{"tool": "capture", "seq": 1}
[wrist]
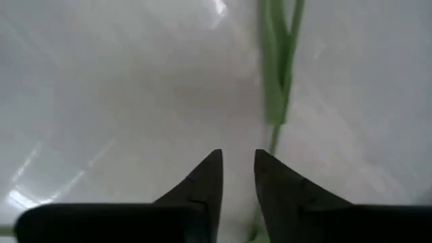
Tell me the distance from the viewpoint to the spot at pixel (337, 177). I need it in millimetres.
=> Approximately 158 mm.
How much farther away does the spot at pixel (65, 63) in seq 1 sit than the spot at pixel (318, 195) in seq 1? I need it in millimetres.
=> Approximately 60 mm.
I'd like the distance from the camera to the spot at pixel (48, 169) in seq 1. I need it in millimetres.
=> Approximately 141 mm.
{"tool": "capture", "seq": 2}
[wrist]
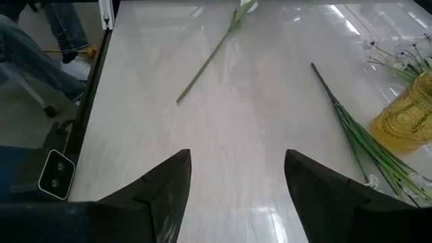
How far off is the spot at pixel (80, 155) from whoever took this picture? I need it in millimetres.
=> Approximately 268 mm.
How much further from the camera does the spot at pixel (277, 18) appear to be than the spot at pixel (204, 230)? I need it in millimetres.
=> Approximately 257 mm.
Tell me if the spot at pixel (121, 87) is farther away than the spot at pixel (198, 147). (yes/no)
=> Yes.
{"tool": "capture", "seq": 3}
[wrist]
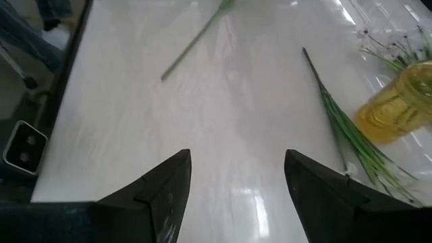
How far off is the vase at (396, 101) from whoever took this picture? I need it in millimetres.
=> Approximately 255 mm.
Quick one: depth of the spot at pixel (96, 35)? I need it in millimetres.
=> Approximately 345 mm.
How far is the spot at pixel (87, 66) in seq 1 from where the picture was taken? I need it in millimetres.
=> Approximately 124 mm.
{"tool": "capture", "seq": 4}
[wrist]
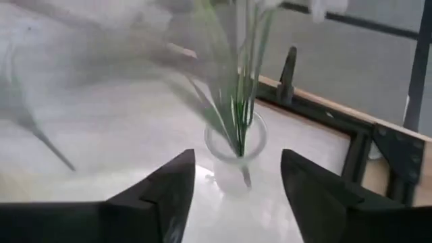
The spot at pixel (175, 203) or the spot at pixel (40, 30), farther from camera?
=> The spot at pixel (40, 30).
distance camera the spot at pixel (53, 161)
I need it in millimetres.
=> Approximately 314 mm.
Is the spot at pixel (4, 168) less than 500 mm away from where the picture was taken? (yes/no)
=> Yes.
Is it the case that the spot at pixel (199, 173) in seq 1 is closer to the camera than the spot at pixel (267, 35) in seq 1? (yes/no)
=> Yes.
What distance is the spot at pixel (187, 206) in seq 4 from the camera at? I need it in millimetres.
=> Approximately 88 mm.
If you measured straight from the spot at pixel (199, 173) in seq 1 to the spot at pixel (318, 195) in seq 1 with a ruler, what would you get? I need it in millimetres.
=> Approximately 38 mm.
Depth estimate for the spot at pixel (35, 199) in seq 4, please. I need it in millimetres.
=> Approximately 291 mm.
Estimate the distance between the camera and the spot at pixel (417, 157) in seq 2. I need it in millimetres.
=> Approximately 287 mm.
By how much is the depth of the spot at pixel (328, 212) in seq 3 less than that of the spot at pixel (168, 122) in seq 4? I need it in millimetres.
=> 257 mm.
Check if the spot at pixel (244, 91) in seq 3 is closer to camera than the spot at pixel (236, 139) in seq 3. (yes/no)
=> No.
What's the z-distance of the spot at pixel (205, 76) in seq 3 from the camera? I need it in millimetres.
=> Approximately 325 mm.
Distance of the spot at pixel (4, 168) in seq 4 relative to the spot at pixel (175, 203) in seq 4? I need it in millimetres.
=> Approximately 386 mm.
